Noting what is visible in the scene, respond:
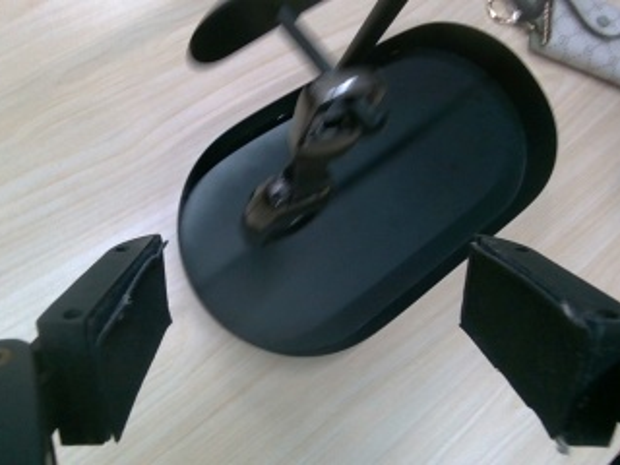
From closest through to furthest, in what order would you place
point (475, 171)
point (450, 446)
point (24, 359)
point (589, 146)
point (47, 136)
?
point (24, 359)
point (47, 136)
point (450, 446)
point (475, 171)
point (589, 146)

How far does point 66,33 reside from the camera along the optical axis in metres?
0.271

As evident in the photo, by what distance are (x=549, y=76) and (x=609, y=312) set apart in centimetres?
37.5

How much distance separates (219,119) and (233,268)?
0.104 meters

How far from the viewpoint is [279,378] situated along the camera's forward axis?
25.9 centimetres

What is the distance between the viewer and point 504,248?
9.2 cm

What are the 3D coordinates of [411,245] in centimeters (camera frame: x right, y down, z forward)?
(7.1, 0.9, 30.4)

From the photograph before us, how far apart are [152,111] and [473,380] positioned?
28.4 centimetres

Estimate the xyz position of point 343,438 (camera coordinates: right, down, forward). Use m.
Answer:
(0.020, 0.128, 0.262)

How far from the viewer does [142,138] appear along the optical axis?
26.9 cm

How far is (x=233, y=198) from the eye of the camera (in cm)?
27.6

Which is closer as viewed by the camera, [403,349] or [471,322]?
[471,322]

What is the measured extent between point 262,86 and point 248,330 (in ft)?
0.563

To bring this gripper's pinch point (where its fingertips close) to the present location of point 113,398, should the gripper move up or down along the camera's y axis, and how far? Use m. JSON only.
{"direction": "down", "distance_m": 0.020}

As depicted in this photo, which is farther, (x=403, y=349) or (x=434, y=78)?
(x=434, y=78)

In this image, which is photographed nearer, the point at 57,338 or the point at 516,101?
the point at 57,338

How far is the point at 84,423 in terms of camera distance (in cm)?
6.5

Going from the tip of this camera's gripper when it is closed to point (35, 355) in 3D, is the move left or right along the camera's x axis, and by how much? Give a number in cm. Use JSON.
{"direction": "left", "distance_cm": 4.2}

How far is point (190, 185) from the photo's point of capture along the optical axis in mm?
270

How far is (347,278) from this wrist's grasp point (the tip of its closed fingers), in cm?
17.6

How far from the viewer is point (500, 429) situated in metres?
0.291

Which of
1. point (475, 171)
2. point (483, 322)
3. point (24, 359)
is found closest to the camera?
point (24, 359)

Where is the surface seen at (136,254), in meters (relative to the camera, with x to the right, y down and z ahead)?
(-0.035, 0.005, 0.083)

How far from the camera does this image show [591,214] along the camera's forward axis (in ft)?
1.164

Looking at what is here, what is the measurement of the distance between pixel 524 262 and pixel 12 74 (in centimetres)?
30.9

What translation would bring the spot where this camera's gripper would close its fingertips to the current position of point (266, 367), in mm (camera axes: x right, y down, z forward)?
(-27, 76, 145)

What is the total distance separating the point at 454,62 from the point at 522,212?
133 millimetres
